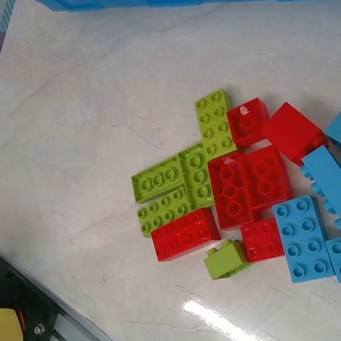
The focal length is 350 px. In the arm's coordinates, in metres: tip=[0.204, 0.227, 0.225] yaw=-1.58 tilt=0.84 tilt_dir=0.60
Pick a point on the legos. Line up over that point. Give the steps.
Legos: at (250, 179)
Going straight down, the gripper lands at: (330, 284)
Error right in the image ≈ -0.053 m
Error up in the image ≈ 0.088 m
Image right, in the arm's axes = (cos(yaw), sin(yaw)) = (cos(-1.58), sin(-1.58)) = (-0.009, -1.000)
Image up, in the arm's axes = (-sin(yaw), cos(yaw)) = (1.000, -0.009)
Move = error right × image right + error up × image up = -0.053 × (-0.009, -1.000) + 0.088 × (1.000, -0.009) = (0.088, 0.052) m
Target = tip + move = (0.204, 0.227) + (0.088, 0.052) = (0.292, 0.279) m
Length of the move = √(0.088² + 0.052²) = 0.102 m
Lined up already (within 0.02 m)? 0.102 ≥ 0.02, so no
